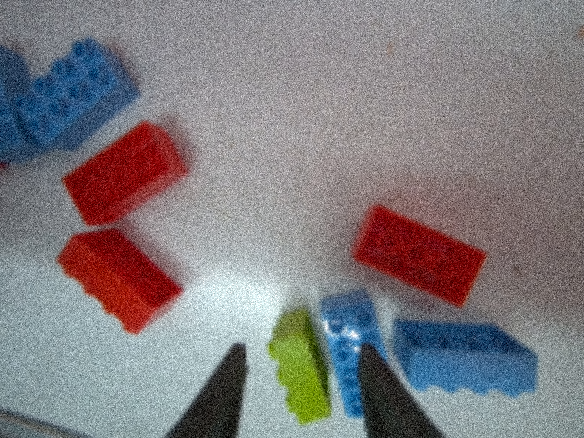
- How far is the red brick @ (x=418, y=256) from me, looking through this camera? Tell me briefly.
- The red brick @ (x=418, y=256) sits 0.13 meters from the camera.
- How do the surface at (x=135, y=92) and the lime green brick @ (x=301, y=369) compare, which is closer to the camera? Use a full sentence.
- Looking at the surface at (x=135, y=92) and the lime green brick @ (x=301, y=369), what sits nearer the lens is the lime green brick @ (x=301, y=369).
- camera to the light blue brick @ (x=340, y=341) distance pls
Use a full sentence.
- Looking through the camera, the light blue brick @ (x=340, y=341) is about 0.15 meters away.
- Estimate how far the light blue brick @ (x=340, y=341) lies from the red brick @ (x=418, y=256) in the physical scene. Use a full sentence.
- The actual distance between the red brick @ (x=418, y=256) and the light blue brick @ (x=340, y=341) is close to 0.06 meters.
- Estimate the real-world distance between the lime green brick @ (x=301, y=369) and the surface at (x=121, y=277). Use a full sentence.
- Going straight from the lime green brick @ (x=301, y=369) to the surface at (x=121, y=277) covers 0.12 meters.
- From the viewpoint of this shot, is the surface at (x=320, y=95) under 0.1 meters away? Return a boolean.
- false
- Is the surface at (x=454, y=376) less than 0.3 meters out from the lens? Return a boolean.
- true
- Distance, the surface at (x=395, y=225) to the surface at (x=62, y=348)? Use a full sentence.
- Measured point to point, the surface at (x=395, y=225) and the surface at (x=62, y=348) are 0.25 meters apart.
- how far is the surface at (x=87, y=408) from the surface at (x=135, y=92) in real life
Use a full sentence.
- The straight-line distance between the surface at (x=135, y=92) and the surface at (x=87, y=408) is 0.22 meters.
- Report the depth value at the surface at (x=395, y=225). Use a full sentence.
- The camera sees the surface at (x=395, y=225) at a depth of 0.13 meters.
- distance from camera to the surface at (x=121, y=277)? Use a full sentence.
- The picture puts the surface at (x=121, y=277) at a depth of 0.15 meters.
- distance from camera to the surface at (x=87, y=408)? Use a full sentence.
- Measured from the camera, the surface at (x=87, y=408) is 0.19 meters away.
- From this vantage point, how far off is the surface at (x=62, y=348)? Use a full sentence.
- Seen from the camera, the surface at (x=62, y=348) lies at a depth of 0.19 meters.
